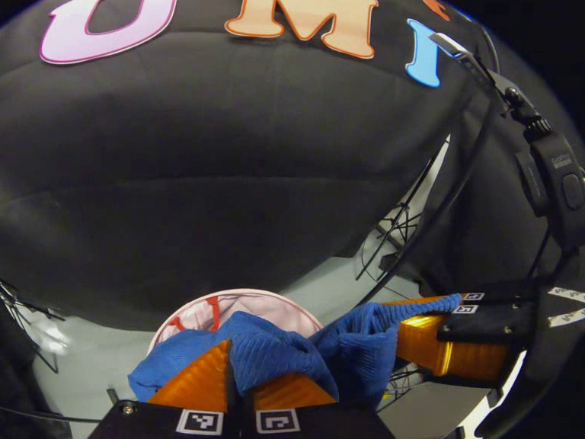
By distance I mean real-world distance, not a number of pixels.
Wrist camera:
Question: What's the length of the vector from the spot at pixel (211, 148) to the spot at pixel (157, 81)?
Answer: About 18.3 centimeters, straight-line.

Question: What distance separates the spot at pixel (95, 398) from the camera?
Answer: Estimated at 39.1 centimeters.

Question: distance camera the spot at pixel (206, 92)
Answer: That's 35.5 centimeters.

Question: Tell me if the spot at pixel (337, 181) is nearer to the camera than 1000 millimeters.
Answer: Yes.

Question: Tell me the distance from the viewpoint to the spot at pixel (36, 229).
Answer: I'd say 31.6 centimeters.

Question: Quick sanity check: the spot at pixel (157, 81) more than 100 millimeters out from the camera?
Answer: Yes.

